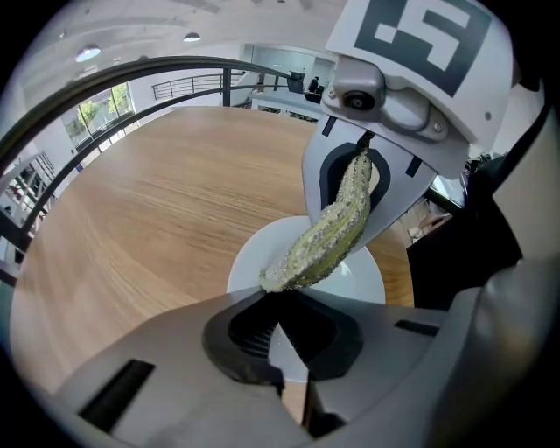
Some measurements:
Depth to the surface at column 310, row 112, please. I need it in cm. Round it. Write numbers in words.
seventy-six centimetres

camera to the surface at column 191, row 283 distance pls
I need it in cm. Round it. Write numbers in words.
twelve centimetres

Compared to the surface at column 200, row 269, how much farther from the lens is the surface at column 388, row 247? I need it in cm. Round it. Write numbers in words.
six centimetres

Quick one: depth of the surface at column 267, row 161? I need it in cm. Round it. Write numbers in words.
twenty-five centimetres

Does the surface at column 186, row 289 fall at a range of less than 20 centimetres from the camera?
yes

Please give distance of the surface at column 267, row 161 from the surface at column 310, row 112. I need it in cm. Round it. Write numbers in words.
eighty-seven centimetres

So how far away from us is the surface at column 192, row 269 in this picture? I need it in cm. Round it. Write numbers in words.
twelve centimetres

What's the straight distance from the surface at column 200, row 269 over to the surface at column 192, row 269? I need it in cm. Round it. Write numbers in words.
one centimetre

